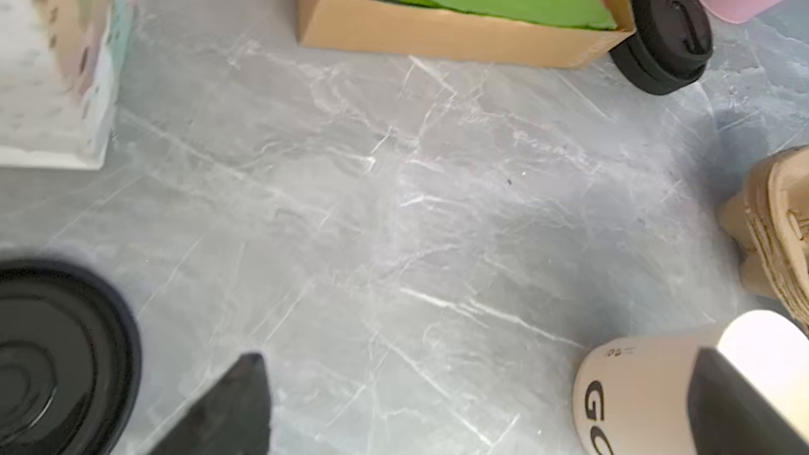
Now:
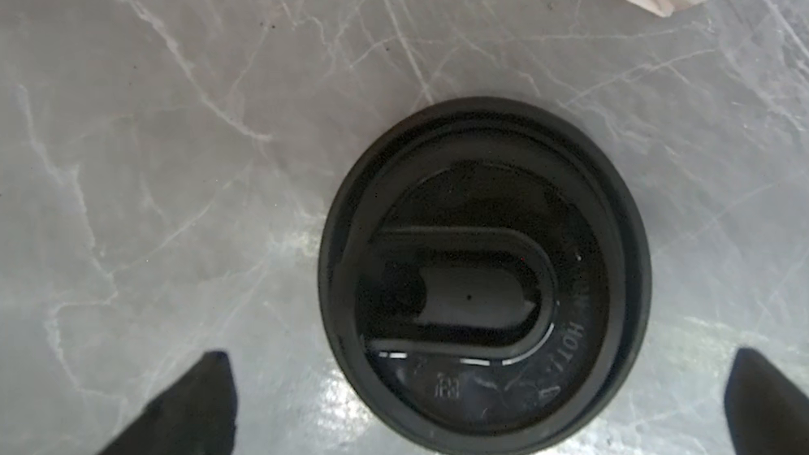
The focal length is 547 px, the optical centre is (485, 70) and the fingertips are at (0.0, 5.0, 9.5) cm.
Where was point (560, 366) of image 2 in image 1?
[63, 414]
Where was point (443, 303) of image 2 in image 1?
out of view
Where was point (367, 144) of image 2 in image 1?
out of view
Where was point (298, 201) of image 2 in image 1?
out of view
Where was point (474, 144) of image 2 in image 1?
out of view
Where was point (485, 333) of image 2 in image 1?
[0, 419]
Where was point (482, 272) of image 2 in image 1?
out of view
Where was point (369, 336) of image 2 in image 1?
out of view
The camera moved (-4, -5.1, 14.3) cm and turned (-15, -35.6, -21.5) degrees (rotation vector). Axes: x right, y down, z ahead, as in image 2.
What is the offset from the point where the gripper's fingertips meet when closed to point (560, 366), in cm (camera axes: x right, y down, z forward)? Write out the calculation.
Same point in image 1: (63, 414)
Lens distortion: small
Without the rotation = (63, 414) rotated by (15, 35.6, 21.5) degrees = (432, 117)
Parallax in y = 117 - 366 = -249 px
Pixels from centre = 117 - 70 = 47 px
Depth = (focal length * move down - pixels from centre * move ahead) / parallax = (547 * (-5.1) - 47 * 14.3) / (-249) = (-2789.7 - 672.1) / (-249) = -3461.8 / (-249) = 13.9 cm
Right of the camera ≈ 1.9 cm
Down from the camera ≈ 7.0 cm
From the fingertips = (right, down, depth) - fingertips = (1.9, 7.0, 13.9) - (0.0, 5.0, 9.5) = (1.9, 2.0, 4.4) cm
If I closed now, would that point be between the fingertips? no
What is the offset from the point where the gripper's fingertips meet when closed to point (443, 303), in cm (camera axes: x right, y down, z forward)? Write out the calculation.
Same point in image 1: out of view, so can't triangulate
Depth by eye ≈ 13.2 cm
Right of the camera ≈ -1.0 cm
Down from the camera ≈ 5.3 cm
From the fingertips = (right, down, depth) - fingertips = (-1.0, 5.3, 13.2) - (0.0, 5.0, 9.5) = (-1.0, 0.3, 3.7) cm
If I closed now, would that point be between the fingertips? no
